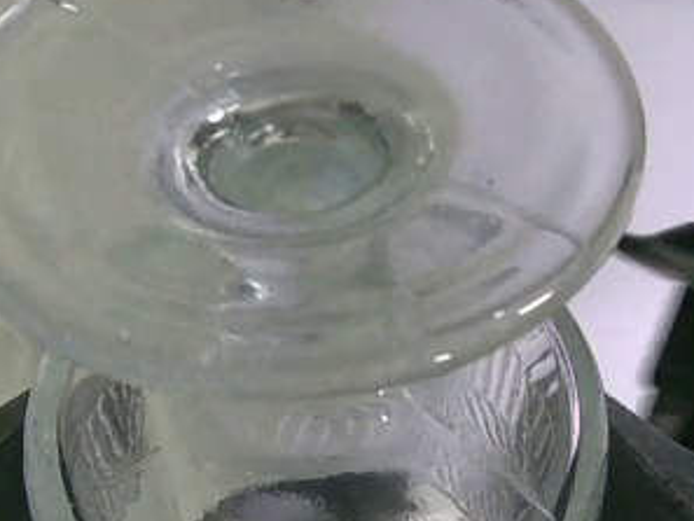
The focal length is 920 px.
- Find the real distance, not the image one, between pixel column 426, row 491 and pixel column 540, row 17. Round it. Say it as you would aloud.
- Five centimetres
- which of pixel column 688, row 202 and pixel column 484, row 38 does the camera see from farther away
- Pixel column 688, row 202
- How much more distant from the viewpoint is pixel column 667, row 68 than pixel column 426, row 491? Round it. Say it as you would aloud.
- Seventy-two centimetres
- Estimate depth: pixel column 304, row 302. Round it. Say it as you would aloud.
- Eight centimetres
